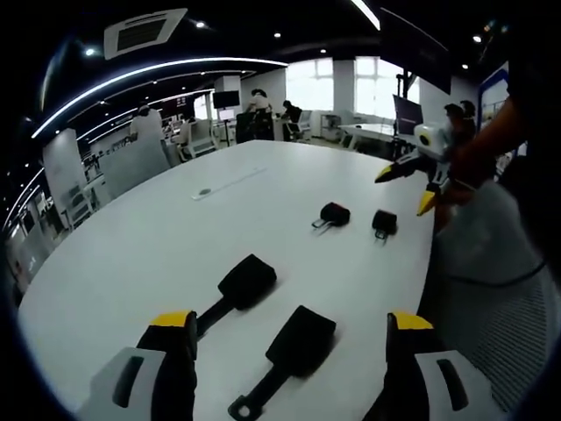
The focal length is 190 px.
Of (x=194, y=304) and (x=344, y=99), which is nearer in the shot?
(x=194, y=304)

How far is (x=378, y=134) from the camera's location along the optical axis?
6.185ft

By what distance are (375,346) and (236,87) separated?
711.1 centimetres

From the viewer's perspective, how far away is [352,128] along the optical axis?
209.6cm

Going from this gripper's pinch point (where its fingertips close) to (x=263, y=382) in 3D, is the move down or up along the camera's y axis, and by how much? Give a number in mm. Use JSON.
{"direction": "down", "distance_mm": 106}

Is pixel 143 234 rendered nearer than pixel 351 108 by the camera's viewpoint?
Yes

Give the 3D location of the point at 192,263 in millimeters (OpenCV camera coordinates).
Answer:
(-169, 68, 293)

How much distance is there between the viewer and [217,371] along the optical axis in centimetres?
15.3

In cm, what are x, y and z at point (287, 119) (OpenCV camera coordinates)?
(-1.1, -257.9, 404.7)

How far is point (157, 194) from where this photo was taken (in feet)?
1.825

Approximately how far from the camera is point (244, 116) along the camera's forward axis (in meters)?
2.830

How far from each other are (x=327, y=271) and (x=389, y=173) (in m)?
0.225

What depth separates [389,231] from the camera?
33.7cm

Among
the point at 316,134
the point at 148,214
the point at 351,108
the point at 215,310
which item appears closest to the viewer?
the point at 215,310

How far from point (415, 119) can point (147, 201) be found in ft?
4.584

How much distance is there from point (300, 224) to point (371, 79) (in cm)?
498.0

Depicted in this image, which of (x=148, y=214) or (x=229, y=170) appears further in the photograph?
(x=229, y=170)

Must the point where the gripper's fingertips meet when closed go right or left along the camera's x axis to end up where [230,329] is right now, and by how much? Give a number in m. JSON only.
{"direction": "left", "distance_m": 0.077}

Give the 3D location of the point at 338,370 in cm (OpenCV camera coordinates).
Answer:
(5.6, 16.1, 15.4)

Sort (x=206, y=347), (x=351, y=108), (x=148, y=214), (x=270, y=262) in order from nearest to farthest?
(x=206, y=347), (x=270, y=262), (x=148, y=214), (x=351, y=108)

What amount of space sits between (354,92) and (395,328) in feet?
16.811

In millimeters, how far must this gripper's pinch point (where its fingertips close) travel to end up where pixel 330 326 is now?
86

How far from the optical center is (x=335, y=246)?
12.46 inches

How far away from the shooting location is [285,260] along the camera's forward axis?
29.7 cm

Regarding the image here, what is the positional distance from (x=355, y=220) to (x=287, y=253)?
16.6 cm

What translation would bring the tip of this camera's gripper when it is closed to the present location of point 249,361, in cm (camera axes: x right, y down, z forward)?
(-4.8, 9.7, 5.2)

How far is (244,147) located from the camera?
0.991 meters
